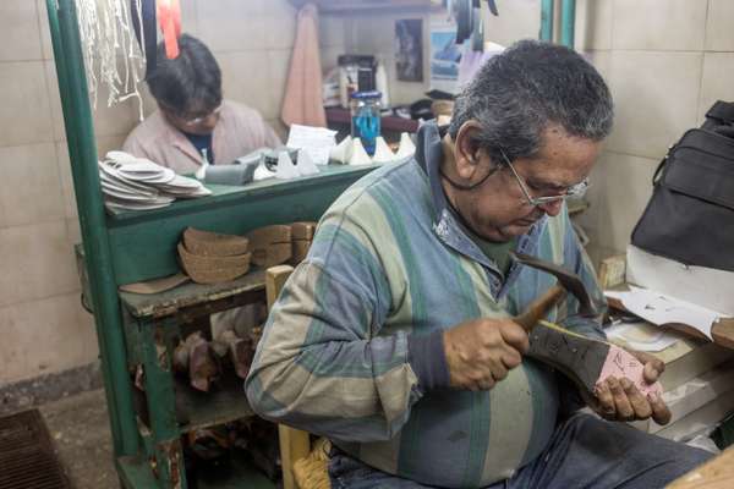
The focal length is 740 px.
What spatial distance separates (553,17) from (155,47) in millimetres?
1466

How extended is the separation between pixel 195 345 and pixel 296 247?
506mm

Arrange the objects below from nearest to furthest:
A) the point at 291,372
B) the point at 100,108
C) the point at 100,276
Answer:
the point at 291,372
the point at 100,276
the point at 100,108

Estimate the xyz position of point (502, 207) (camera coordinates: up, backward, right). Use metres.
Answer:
(0.07, -1.42, 0.26)

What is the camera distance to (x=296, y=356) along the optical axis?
1.29 meters

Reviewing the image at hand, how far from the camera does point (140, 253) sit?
7.23 feet

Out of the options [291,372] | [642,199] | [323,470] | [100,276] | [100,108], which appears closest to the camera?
[291,372]

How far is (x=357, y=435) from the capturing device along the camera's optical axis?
133 centimetres

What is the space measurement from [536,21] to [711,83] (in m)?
0.81

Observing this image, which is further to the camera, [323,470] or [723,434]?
[723,434]

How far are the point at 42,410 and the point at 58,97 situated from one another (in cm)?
138

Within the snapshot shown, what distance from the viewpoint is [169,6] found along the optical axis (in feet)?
7.20

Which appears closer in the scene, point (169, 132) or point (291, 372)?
point (291, 372)

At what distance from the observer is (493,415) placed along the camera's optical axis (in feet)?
4.83

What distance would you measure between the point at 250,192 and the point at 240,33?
1.61 m

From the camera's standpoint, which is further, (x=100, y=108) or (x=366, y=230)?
(x=100, y=108)

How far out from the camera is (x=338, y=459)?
1585 millimetres

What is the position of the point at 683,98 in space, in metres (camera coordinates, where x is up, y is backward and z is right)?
(0.49, -2.46, 1.05)

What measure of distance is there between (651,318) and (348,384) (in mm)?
1331

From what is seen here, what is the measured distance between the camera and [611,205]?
111 inches

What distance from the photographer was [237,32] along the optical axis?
3646mm

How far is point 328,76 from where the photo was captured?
3975 mm

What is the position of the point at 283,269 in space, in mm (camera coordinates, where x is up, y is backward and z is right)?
(-59, -1749, -198)
